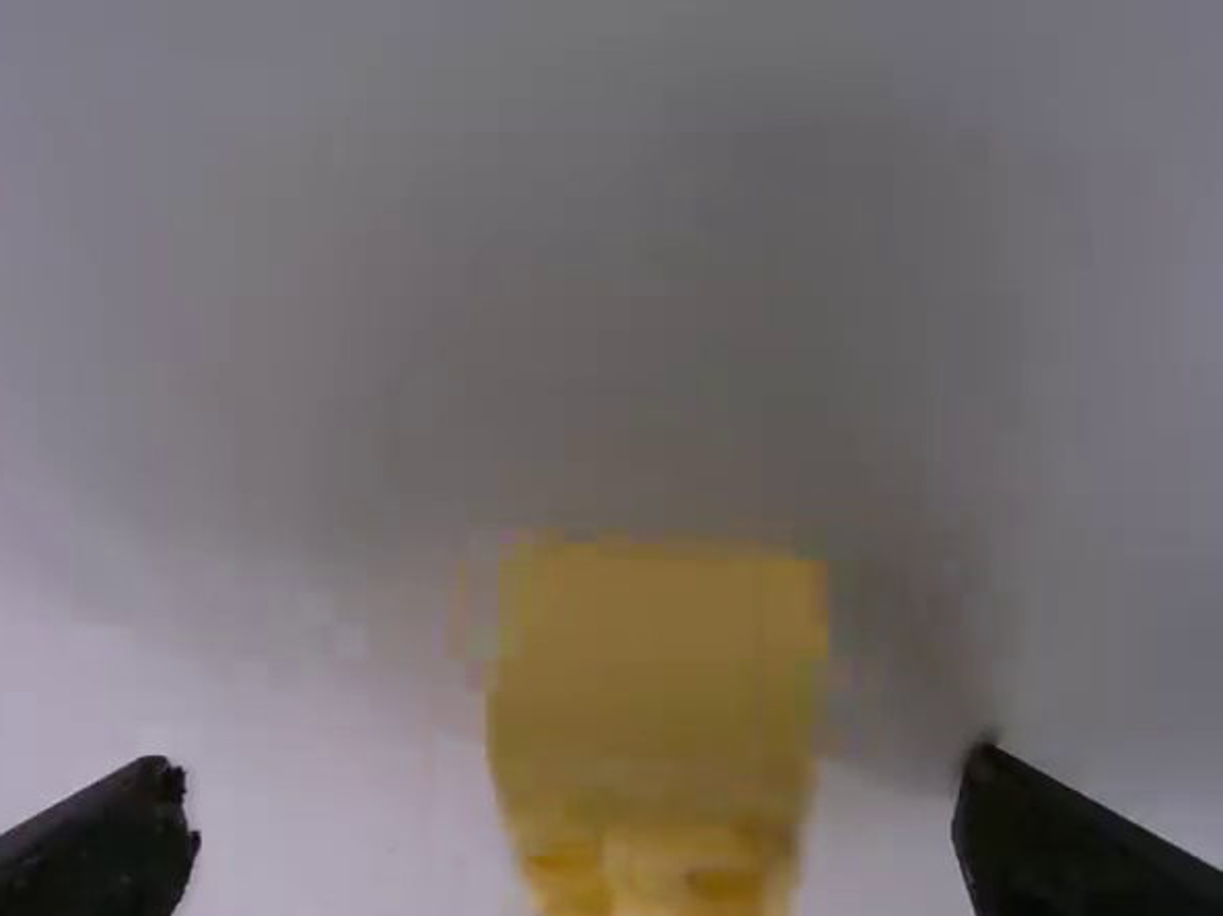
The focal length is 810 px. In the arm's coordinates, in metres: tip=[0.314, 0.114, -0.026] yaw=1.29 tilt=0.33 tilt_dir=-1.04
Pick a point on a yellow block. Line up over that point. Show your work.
Yellow block: at (659, 700)
Spot straight below the gripper: (572, 799)
Offset right in the picture ≈ 0.009 m
Offset up in the picture ≈ 0.021 m
Picture right, in the arm's axes = (cos(yaw), sin(yaw)) = (cos(1.29), sin(1.29)) = (0.277, 0.961)
Picture up, in the arm's axes = (-sin(yaw), cos(yaw)) = (-0.961, 0.277)
Move = offset right · picture right + offset up · picture up = 0.009 · (0.277, 0.961) + 0.021 · (-0.961, 0.277) = (-0.018, 0.014) m
New position = tip + move = (0.314, 0.114) + (-0.018, 0.014) = (0.296, 0.128) m
Distance to move = √((-0.018)² + 0.014²) = 0.023 m
Lined up before the move (within 0.02 m)? 0.023 ≥ 0.02, so no
